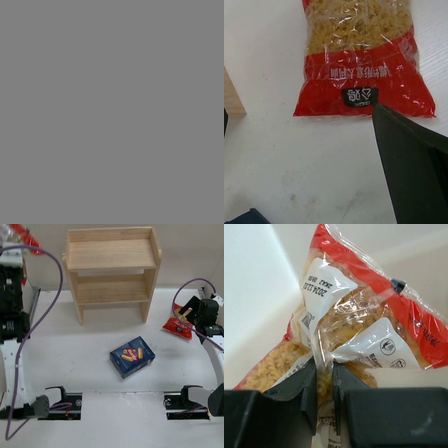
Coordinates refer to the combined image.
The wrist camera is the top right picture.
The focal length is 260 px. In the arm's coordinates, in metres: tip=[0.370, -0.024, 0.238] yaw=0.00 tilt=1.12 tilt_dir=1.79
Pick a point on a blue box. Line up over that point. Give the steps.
Blue box: at (245, 221)
Going straight down, the gripper lands at: (369, 121)
Gap right in the image ≈ -0.172 m
Gap up in the image ≈ -0.134 m
Image right, in the arm's axes = (cos(yaw), sin(yaw)) = (cos(0.00), sin(0.00)) = (1.000, 0.000)
Image up, in the arm's axes = (-sin(yaw), cos(yaw)) = (0.000, 1.000)
Move = gap right × image right + gap up × image up = -0.172 × (1.000, 0.000) + (-0.134) × (0.000, 1.000) = (-0.172, -0.134) m
Goal = tip + move = (0.370, -0.024) + (-0.172, -0.134) = (0.198, -0.158) m
Distance to move = √((-0.172)² + (-0.134)²) = 0.218 m
Lined up to begin with (within 0.02 m)? 0.218 ≥ 0.02, so no
